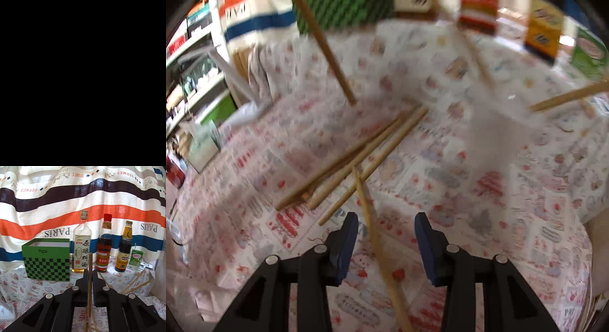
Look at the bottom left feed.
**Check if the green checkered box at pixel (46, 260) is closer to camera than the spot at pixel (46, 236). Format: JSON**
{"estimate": true}

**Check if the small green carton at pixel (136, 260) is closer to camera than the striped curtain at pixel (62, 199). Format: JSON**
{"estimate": false}

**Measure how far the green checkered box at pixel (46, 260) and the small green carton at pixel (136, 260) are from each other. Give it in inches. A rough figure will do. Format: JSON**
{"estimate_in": 16}

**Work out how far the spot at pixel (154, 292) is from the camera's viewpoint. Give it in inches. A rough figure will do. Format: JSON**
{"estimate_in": 14}

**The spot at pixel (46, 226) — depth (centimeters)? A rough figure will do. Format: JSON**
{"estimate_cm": 32}

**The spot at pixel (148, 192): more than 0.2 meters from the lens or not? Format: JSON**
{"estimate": true}

